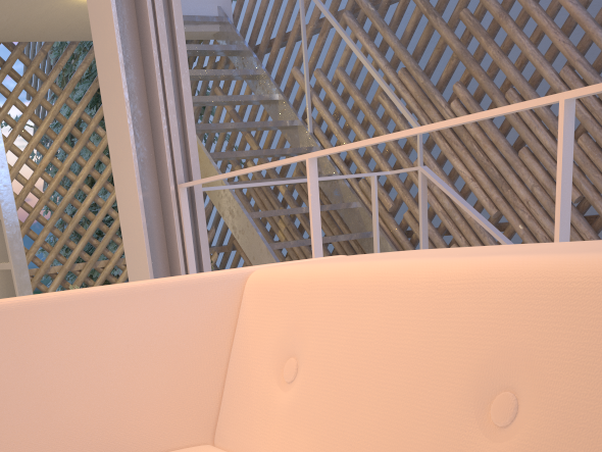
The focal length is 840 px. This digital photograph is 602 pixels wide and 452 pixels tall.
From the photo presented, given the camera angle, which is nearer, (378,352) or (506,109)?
(378,352)

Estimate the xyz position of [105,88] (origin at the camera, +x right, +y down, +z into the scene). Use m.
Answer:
(-0.44, -0.28, 2.13)

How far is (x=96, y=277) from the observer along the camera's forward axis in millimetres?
5575

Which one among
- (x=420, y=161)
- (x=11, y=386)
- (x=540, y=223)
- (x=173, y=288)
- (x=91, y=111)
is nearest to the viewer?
(x=11, y=386)

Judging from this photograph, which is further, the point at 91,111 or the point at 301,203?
the point at 91,111

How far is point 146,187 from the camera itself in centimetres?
212

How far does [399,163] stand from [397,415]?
295 centimetres

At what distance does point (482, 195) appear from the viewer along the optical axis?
3.07 meters

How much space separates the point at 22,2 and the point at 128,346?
288cm

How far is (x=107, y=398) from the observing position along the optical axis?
72cm

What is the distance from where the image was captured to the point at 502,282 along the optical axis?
19.9 inches

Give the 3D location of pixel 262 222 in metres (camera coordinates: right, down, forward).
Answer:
(-0.17, -0.01, 4.13)

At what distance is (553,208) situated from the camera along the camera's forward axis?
9.31 ft

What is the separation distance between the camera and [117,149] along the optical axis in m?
2.11

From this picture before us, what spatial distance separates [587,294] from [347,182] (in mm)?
3137

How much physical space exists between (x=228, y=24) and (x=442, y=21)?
1.24 meters

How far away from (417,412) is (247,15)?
378 centimetres

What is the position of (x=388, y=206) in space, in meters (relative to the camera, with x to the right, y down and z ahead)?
(0.32, -0.06, 3.43)

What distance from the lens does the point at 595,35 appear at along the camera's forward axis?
2.74 metres

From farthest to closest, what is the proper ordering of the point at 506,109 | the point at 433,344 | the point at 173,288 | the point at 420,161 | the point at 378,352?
1. the point at 420,161
2. the point at 506,109
3. the point at 173,288
4. the point at 378,352
5. the point at 433,344

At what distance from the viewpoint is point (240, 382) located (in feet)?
2.45

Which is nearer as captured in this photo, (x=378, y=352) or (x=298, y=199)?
(x=378, y=352)

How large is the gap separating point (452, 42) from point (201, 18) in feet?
4.37
